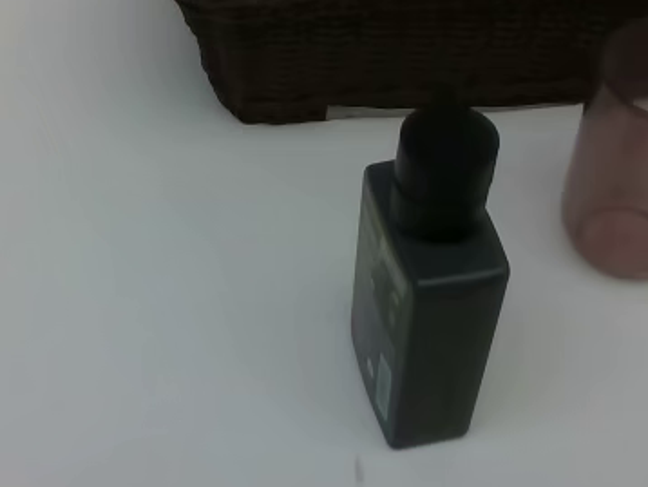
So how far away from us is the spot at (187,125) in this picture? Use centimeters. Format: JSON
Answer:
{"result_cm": 55.2}
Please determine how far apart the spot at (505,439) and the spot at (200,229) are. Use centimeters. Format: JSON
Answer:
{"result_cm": 16.7}
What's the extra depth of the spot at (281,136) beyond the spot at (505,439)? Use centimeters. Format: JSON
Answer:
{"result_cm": 11.0}
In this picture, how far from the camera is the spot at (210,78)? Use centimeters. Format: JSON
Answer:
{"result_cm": 55.1}
